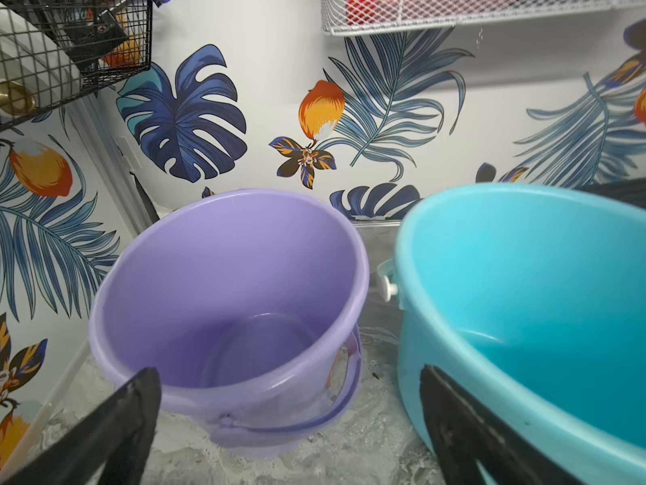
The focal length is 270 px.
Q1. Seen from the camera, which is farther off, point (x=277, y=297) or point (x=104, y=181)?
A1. Point (x=104, y=181)

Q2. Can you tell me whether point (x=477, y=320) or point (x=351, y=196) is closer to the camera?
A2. Point (x=477, y=320)

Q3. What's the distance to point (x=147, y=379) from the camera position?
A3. 0.083m

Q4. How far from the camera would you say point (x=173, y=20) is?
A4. 0.358m

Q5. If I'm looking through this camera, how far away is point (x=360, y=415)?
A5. 0.295m

